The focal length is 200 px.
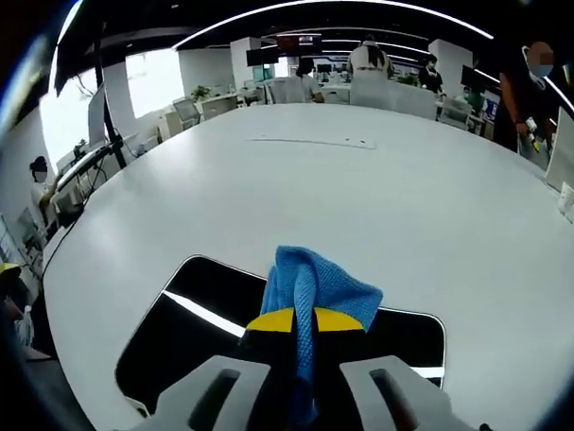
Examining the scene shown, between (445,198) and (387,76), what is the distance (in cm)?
225.1

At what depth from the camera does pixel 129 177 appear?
1.363 feet

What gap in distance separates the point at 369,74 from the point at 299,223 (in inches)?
87.57

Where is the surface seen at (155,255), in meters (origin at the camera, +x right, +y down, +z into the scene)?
(-0.148, 0.045, 0.184)

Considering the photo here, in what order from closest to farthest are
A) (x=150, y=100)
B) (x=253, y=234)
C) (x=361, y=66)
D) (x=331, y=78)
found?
1. (x=253, y=234)
2. (x=361, y=66)
3. (x=150, y=100)
4. (x=331, y=78)

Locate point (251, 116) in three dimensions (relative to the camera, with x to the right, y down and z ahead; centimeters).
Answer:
(-14.8, -40.3, 72.8)

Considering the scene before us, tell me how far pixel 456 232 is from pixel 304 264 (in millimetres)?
185

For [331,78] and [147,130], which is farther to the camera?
[331,78]

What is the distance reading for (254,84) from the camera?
353.6cm

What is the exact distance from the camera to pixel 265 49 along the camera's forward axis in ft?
9.393

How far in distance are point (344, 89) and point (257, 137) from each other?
2.262m

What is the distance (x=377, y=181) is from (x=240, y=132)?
1.379 feet

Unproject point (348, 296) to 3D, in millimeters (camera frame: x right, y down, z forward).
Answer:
(38, 50, 112)

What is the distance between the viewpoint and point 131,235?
216 millimetres

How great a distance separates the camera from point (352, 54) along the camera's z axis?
63.78 inches

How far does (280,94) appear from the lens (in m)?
1.887

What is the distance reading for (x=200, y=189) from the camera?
0.937ft

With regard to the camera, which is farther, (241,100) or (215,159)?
(241,100)

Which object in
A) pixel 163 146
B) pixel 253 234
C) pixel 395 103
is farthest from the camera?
pixel 395 103

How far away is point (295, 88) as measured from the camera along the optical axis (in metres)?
1.788

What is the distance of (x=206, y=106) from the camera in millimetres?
3311

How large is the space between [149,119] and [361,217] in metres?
5.347

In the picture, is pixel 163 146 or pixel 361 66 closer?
pixel 163 146
